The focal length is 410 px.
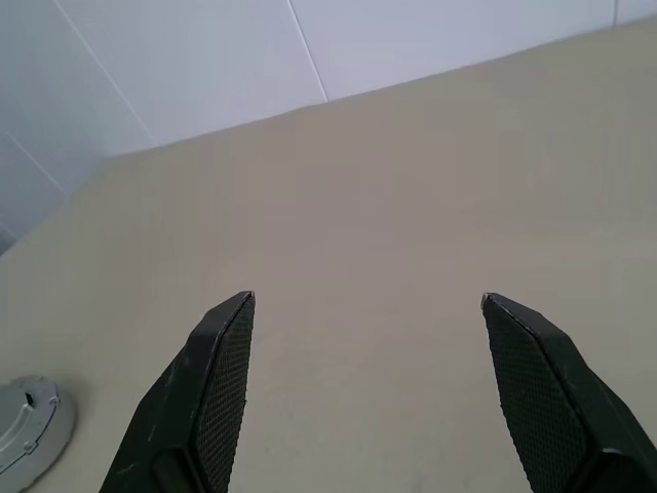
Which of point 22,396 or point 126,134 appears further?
point 126,134

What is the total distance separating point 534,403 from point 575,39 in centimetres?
55.8

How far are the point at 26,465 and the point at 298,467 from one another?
0.713 ft

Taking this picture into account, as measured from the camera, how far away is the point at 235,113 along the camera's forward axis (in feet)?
2.158

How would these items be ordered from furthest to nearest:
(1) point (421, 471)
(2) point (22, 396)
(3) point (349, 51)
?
1. (3) point (349, 51)
2. (2) point (22, 396)
3. (1) point (421, 471)

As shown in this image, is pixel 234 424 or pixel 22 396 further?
pixel 22 396

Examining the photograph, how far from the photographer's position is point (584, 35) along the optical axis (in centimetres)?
48.6

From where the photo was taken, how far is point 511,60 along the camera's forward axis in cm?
50.7

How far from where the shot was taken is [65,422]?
314 mm

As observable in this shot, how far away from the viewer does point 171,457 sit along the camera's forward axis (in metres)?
0.061

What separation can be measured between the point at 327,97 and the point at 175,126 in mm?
297

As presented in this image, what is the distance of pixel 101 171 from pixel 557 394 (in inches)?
36.67

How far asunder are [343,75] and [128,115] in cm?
41.0

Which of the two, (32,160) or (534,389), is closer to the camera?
(534,389)

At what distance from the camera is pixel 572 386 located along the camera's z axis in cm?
6.8

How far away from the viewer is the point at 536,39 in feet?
1.635

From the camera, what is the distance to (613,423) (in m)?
0.063

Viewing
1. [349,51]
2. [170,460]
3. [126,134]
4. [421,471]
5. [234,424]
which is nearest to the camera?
[170,460]

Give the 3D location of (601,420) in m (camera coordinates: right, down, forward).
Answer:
(0.044, 0.028, 0.064)

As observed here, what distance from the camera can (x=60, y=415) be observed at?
31.6 centimetres

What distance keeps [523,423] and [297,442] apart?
0.578ft

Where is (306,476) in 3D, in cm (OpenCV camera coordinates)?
(-0.9, 12.4, 21.5)

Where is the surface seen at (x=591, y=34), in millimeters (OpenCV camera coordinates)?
(318, -248, 480)
